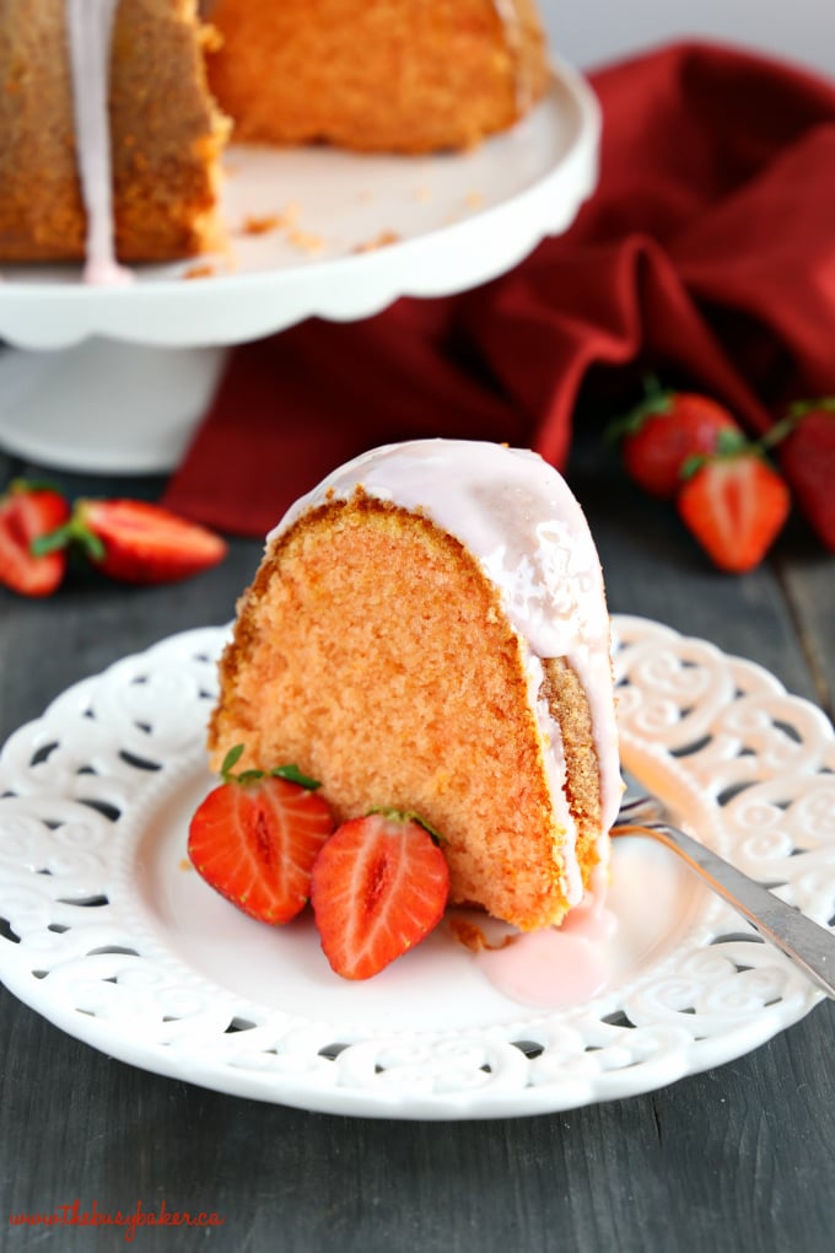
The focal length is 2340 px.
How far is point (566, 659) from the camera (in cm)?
48.4
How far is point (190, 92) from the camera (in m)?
0.66
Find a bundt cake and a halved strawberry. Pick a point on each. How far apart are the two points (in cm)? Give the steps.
Bundt cake: pixel (441, 666), depth ≈ 49.0 cm
Halved strawberry: pixel (139, 541), depth ≈ 67.9 cm
Difference across the image ≈ 9.2 cm
Depth difference = 67.9 - 49.0 = 18.9 cm
Distance = √(difference across the image² + depth difference²) = √(9.2² + 18.9²) = 21.0 cm
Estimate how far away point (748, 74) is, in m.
0.81
